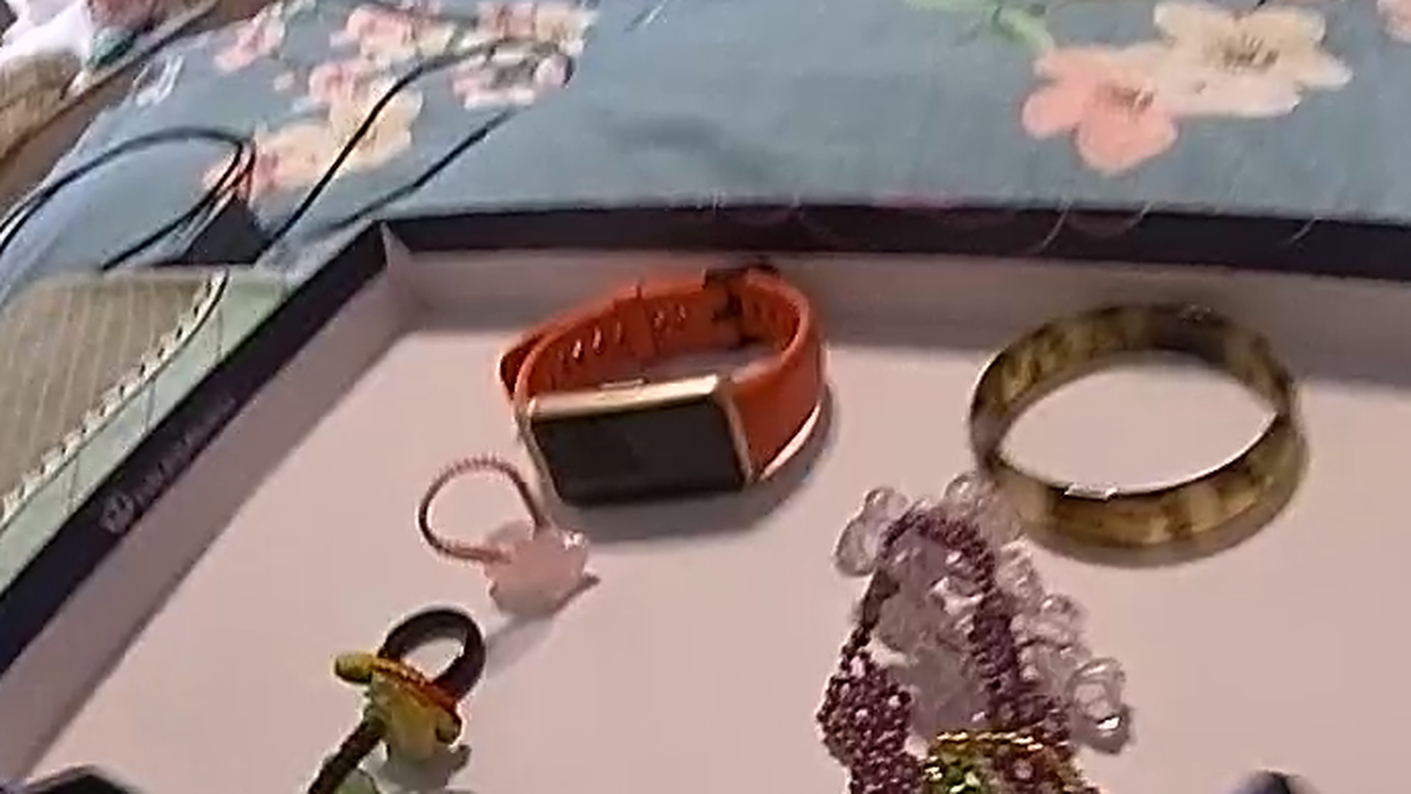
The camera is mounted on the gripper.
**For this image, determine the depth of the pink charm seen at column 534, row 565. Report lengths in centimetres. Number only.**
23.5

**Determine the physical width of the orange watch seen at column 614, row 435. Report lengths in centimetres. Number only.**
6.2

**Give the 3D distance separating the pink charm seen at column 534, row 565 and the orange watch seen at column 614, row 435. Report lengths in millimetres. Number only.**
29

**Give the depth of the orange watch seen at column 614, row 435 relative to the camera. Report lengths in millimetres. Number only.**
240

